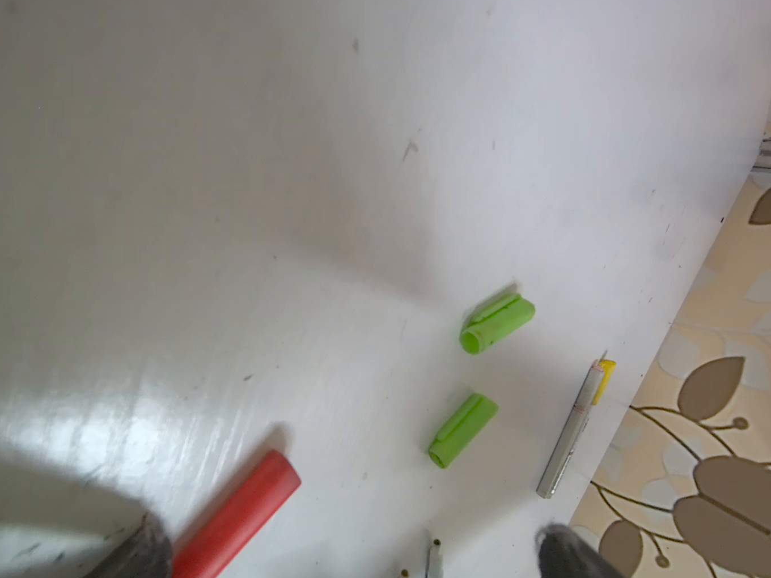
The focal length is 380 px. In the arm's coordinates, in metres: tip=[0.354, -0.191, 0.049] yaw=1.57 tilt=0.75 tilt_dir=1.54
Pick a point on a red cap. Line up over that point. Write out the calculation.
Red cap: at (236, 527)
Spot straight below the gripper: (292, 476)
Error right in the image: about -0.019 m
Error up in the image: about -0.006 m
Image right, in the arm's axes = (cos(yaw), sin(yaw)) = (cos(1.57), sin(1.57)) = (0.001, 1.000)
Image up, in the arm's axes = (-sin(yaw), cos(yaw)) = (-1.000, 0.001)
Move = error right * image right + error up * image up = -0.019 * (0.001, 1.000) + (-0.006) * (-1.000, 0.001) = (0.006, -0.019) m
Goal = tip + move = (0.354, -0.191) + (0.006, -0.019) = (0.360, -0.210) m
Distance to move = sqrt(0.006^2 + (-0.019)^2) = 0.01992 m
Lined up before moving (within 0.02 m)? 0.01992 < 0.02, so yes
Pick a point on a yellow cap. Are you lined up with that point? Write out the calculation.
Yellow cap: at (604, 381)
Spot straight below the gripper: (292, 476)
Error right in the image: about 0.310 m
Error up in the image: about -0.106 m (measured in the arm's xy plane; from this camera angle, the point appears above the landing spot)
Image right, in the arm's axes = (cos(yaw), sin(yaw)) = (cos(1.57), sin(1.57)) = (0.001, 1.000)
Image up, in the arm's axes = (-sin(yaw), cos(yaw)) = (-1.000, 0.001)
Move = error right * image right + error up * image up = 0.310 * (0.001, 1.000) + (-0.106) * (-1.000, 0.001) = (0.106, 0.310) m
Goal = tip + move = (0.354, -0.191) + (0.106, 0.310) = (0.460, 0.119) m
Distance to move = sqrt(0.106^2 + 0.310^2) = 0.328 m
Lined up (within 0.02 m)? 0.328 >= 0.02, so no
